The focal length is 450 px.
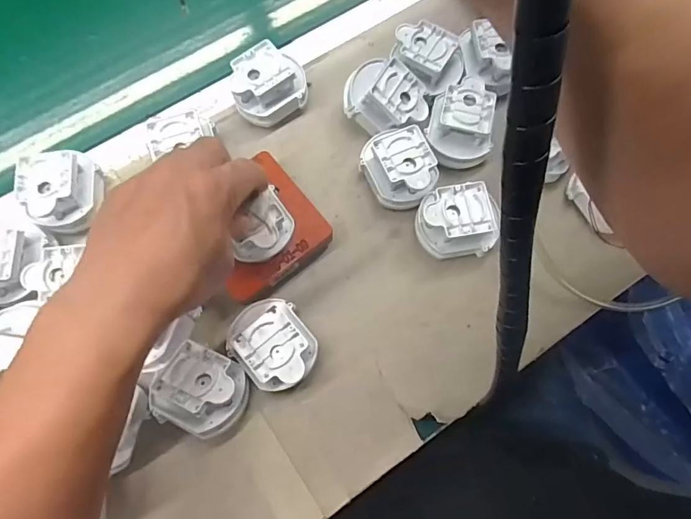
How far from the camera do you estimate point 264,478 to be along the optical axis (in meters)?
0.350

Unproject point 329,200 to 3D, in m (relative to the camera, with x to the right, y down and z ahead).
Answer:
(-0.015, -0.056, 0.419)

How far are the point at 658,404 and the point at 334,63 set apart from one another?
2.583 ft

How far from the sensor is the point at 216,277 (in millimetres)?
264

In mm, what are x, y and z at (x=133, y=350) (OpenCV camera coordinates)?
(-106, 46, 223)

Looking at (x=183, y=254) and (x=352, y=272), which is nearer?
(x=183, y=254)

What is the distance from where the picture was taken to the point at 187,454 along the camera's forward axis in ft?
1.148

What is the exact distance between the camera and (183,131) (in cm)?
37.7

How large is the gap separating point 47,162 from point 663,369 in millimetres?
818

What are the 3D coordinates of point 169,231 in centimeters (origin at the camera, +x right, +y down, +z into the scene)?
(-9.4, -1.5, 23.8)

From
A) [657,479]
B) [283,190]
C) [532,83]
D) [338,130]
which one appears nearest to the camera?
[532,83]

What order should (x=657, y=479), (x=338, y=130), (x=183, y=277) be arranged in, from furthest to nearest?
(x=657, y=479) → (x=338, y=130) → (x=183, y=277)

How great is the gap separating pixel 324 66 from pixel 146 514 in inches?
16.74

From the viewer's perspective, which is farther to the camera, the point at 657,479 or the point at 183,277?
the point at 657,479

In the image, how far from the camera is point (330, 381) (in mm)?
372

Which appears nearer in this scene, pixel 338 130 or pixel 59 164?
pixel 59 164

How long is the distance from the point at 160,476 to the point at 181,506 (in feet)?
0.092

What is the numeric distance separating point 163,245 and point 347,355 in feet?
0.639

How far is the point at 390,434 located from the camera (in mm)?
360

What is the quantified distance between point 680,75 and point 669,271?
128mm

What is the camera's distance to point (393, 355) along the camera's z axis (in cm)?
38.1

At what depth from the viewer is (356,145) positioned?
431mm

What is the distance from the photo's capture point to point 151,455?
1.131ft
